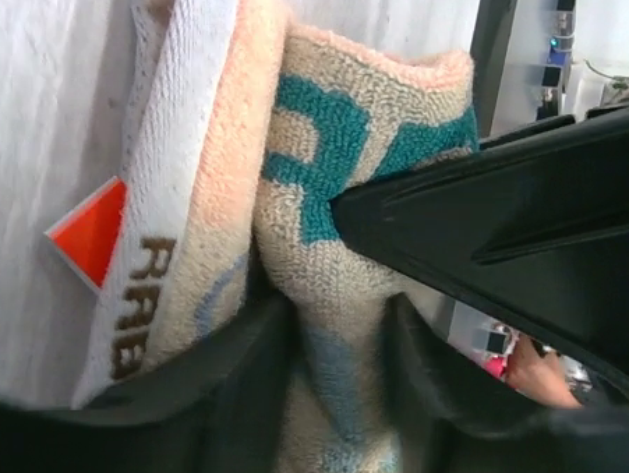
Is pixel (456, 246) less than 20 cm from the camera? yes
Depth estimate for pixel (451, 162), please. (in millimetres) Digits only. 125
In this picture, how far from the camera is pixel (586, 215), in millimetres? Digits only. 122
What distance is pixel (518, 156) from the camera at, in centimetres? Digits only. 12.0
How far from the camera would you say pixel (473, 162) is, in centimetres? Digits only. 12.3
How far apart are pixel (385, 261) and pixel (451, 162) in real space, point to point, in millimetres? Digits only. 28
